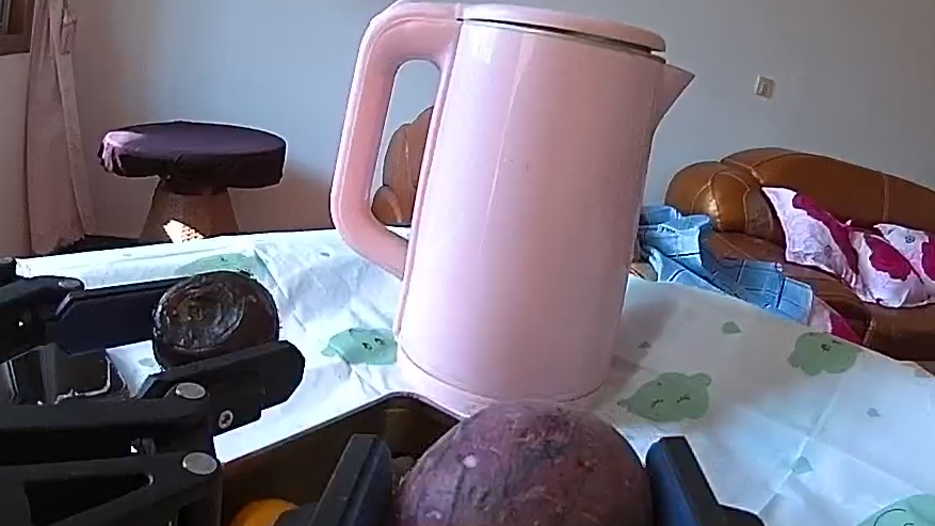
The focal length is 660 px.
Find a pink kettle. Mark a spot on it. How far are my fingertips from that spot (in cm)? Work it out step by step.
Where the fingertips would meet: at (519, 463), depth: about 12.9 cm
Pink kettle: at (515, 263), depth: about 35.5 cm
Ahead = object depth - fingertip depth = 35.5 - 12.9 = 22.6 cm
Right of the fingertips: about 0.0 cm
Down from the fingertips: about -4.7 cm
Straight-line distance = sqrt(ahead^2 + right^2 + down^2) = sqrt(22.6^2 + 0.0^2 + (-4.7)^2) = 23.1 cm
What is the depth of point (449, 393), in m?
0.375
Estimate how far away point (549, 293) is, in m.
0.359
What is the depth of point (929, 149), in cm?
310.1
